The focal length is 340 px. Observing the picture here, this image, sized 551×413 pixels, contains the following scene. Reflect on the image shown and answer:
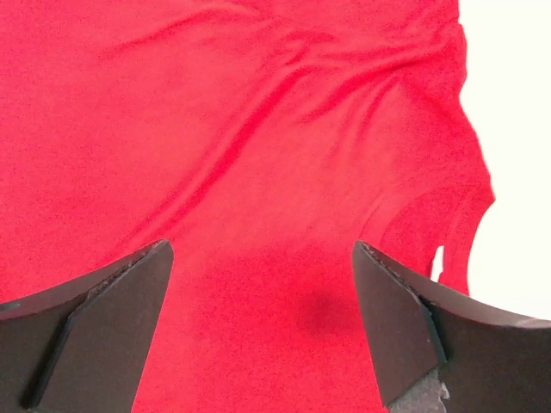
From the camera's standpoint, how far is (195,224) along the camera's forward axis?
347 mm

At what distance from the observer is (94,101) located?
0.367 metres

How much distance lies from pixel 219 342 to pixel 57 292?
277 mm

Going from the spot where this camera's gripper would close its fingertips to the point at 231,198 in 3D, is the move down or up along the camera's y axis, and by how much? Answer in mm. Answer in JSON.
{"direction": "up", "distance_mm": 30}

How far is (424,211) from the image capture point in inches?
12.38

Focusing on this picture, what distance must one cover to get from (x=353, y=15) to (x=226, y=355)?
36.2 centimetres

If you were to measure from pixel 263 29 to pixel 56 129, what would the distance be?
252 millimetres

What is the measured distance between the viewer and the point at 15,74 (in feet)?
1.251

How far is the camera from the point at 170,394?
1.134 ft

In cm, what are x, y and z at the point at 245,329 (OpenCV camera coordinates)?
(-3.0, 11.8, 33.7)

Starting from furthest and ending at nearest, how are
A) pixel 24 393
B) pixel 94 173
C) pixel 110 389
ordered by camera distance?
pixel 94 173
pixel 110 389
pixel 24 393

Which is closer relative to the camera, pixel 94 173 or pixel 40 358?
pixel 40 358

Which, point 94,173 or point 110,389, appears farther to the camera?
point 94,173

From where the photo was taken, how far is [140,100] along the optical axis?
35.9cm

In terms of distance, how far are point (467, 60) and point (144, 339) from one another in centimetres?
35.3

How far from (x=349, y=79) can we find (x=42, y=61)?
0.342 m

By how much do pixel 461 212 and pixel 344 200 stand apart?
107mm

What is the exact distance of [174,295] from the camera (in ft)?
1.142

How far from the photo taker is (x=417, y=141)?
0.318 m

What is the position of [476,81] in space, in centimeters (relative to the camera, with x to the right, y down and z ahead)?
(18.8, -12.2, 31.2)

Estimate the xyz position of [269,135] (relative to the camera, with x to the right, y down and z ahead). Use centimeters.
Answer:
(-0.7, -7.6, 33.8)

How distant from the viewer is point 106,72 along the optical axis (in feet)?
1.199

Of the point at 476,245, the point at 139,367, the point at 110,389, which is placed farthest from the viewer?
the point at 476,245

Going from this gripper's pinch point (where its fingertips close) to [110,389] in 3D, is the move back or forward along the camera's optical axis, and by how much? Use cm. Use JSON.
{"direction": "back", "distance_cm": 5.4}

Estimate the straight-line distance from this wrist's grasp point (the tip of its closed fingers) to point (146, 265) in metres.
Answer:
0.049

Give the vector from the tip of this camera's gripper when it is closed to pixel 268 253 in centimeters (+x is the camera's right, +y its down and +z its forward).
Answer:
(-0.1, 2.5, 18.6)
